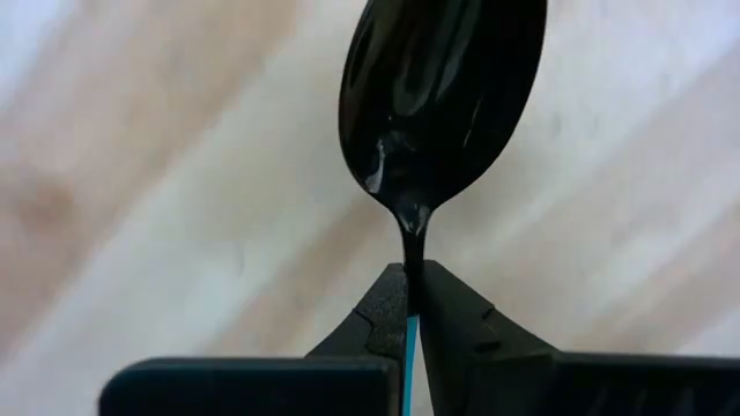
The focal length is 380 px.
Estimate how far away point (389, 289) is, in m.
0.09
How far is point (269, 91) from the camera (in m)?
0.11
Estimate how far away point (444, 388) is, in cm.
7.2
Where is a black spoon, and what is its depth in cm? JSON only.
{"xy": [443, 59], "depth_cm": 8.0}
